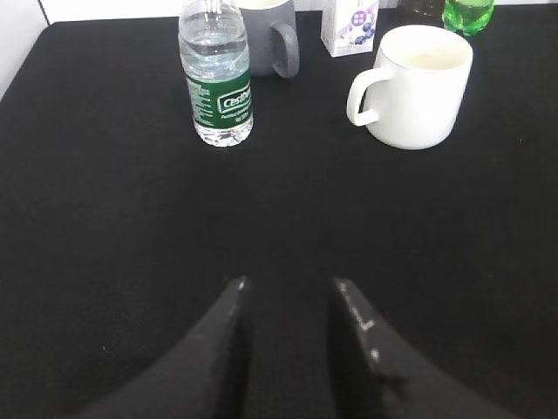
- What is the depth value of the white cup @ (418,83) (inches)?
- approximately 14.5 inches
- open gripper how much for the white cup @ (418,83) (inches)?
- approximately 3.7 inches
